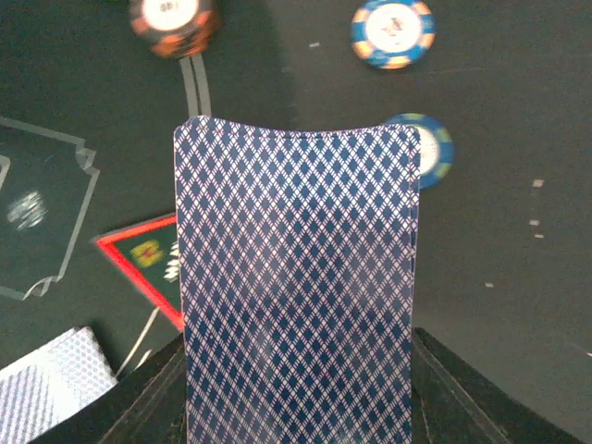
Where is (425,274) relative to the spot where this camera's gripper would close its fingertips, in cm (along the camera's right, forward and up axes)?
(6.2, 8.2, 0.8)

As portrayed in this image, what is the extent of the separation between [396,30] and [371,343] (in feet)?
0.554

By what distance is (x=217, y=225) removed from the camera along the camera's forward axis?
0.083 m

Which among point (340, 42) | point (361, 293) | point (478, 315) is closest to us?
point (361, 293)

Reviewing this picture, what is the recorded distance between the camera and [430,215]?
181 millimetres

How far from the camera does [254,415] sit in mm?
82

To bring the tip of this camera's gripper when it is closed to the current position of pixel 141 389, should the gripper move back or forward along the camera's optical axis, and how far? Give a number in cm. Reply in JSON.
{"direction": "back", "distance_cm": 3.2}

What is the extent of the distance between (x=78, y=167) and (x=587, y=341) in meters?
0.269

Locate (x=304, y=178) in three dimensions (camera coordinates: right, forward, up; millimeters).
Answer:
(3, 85, 11)

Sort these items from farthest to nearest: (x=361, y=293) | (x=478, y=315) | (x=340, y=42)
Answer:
(x=340, y=42) → (x=478, y=315) → (x=361, y=293)

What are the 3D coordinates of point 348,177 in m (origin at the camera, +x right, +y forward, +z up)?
(0.013, 0.085, 0.011)

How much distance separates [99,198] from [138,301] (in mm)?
58

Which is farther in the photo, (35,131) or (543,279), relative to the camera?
(35,131)

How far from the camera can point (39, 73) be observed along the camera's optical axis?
0.199 metres

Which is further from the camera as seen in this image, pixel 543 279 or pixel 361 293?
pixel 543 279

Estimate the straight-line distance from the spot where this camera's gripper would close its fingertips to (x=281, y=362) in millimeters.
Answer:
14

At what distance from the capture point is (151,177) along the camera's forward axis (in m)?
0.189

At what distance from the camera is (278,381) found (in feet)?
0.270

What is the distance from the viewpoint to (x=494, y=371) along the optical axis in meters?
0.170

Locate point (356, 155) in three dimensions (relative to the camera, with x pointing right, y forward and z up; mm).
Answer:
(15, 86, 16)

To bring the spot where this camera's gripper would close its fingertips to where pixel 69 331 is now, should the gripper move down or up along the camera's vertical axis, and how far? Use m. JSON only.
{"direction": "down", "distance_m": 0.021}

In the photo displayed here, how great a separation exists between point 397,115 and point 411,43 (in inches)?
1.48

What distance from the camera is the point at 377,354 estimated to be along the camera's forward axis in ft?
0.272

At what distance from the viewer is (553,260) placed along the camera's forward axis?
0.575 ft

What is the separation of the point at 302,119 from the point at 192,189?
0.393 feet

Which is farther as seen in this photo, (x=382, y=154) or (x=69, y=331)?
(x=69, y=331)

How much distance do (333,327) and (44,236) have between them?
17.5 centimetres
